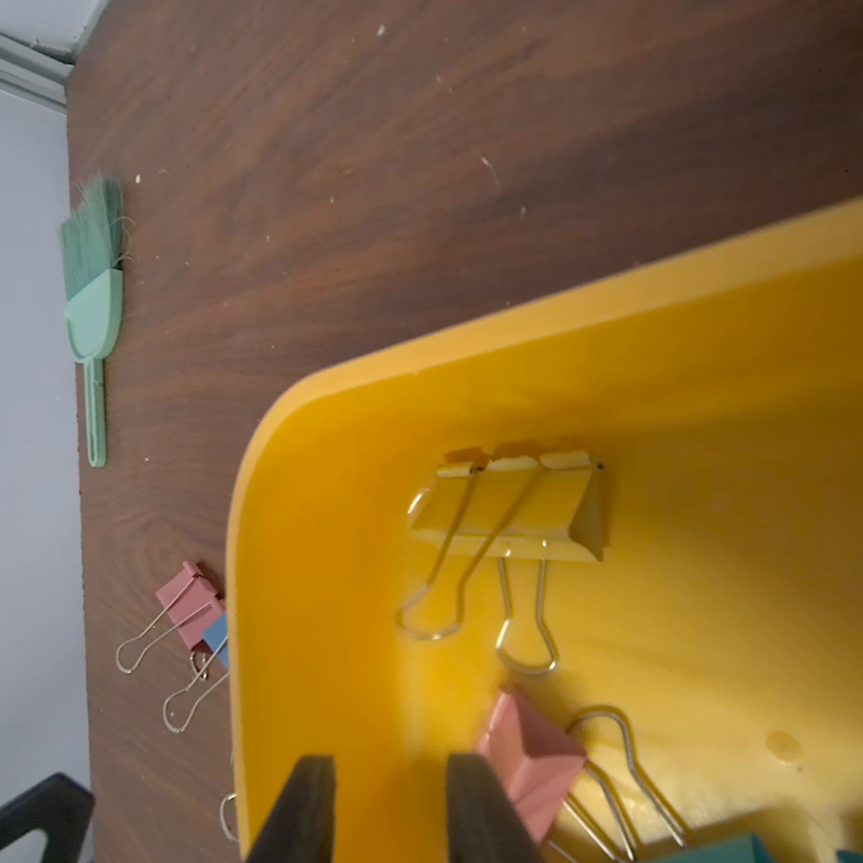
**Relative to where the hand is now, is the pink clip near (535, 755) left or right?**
Pretty sure it's right.

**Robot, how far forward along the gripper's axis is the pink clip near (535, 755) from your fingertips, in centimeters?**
About 3.1 centimeters.

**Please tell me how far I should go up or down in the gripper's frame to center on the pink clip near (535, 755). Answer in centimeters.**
It's 3.1 centimeters down in the gripper's frame.

